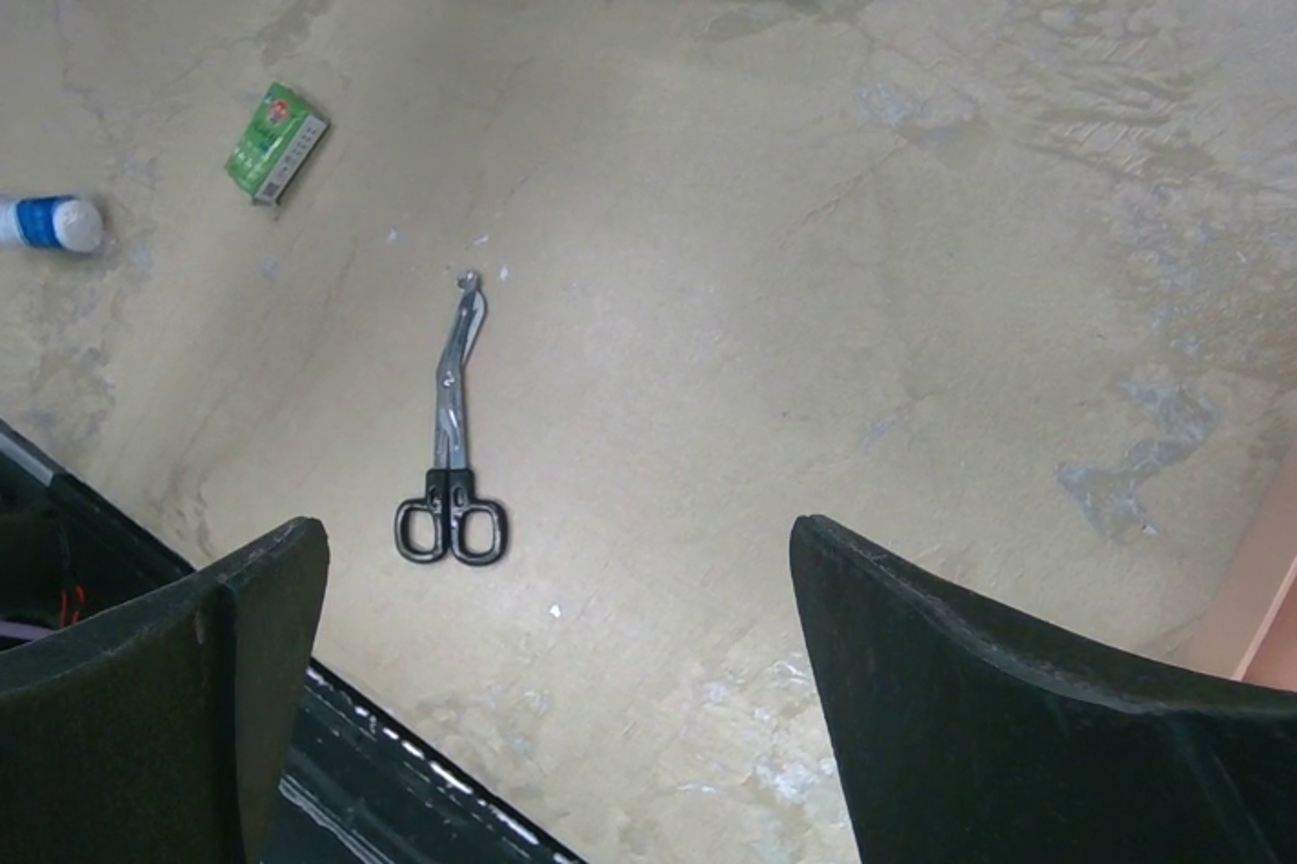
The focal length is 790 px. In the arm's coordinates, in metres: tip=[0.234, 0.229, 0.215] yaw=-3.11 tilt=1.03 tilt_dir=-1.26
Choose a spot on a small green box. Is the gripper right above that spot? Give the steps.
Small green box: at (286, 128)
Spot straight below the gripper: (764, 515)
Error right in the image ~ -0.242 m
Error up in the image ~ 0.207 m
Image right, in the arm's axes = (cos(yaw), sin(yaw)) = (cos(-3.11), sin(-3.11)) = (-1.000, -0.032)
Image up, in the arm's axes = (-sin(yaw), cos(yaw)) = (0.032, -1.000)
Move = error right * image right + error up * image up = -0.242 * (-1.000, -0.032) + 0.207 * (0.032, -1.000) = (0.249, -0.199) m
New position = tip + move = (0.234, 0.229) + (0.249, -0.199) = (0.483, 0.030) m
Length of the move = sqrt(0.249**2 + (-0.199)**2) = 0.319 m
Lined up (within 0.02 m)? 0.319 >= 0.02, so no
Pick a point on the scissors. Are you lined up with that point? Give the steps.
Scissors: at (446, 501)
Spot straight below the gripper: (764, 515)
Error right in the image ~ -0.155 m
Error up in the image ~ 0.007 m
Image right, in the arm's axes = (cos(yaw), sin(yaw)) = (cos(-3.11), sin(-3.11)) = (-1.000, -0.032)
Image up, in the arm's axes = (-sin(yaw), cos(yaw)) = (0.032, -1.000)
Move = error right * image right + error up * image up = -0.155 * (-1.000, -0.032) + 0.007 * (0.032, -1.000) = (0.155, -0.002) m
New position = tip + move = (0.234, 0.229) + (0.155, -0.002) = (0.389, 0.227) m
Length of the move = sqrt(0.155**2 + (-0.002)**2) = 0.155 m
Lined up (within 0.02 m)? 0.155 >= 0.02, so no
